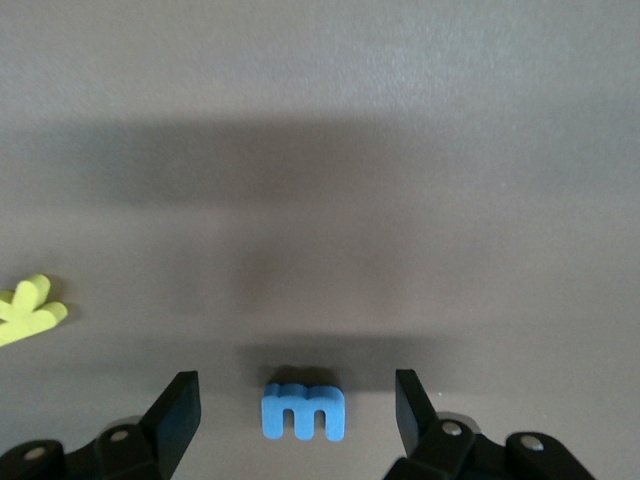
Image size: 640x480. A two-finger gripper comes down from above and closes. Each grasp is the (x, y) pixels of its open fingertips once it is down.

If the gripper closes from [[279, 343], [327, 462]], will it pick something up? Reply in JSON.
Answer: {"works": false, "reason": "slips"}

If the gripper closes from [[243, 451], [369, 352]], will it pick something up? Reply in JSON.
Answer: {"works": false, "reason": "slips"}

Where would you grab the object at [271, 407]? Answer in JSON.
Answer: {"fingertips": [[221, 401], [386, 421]]}

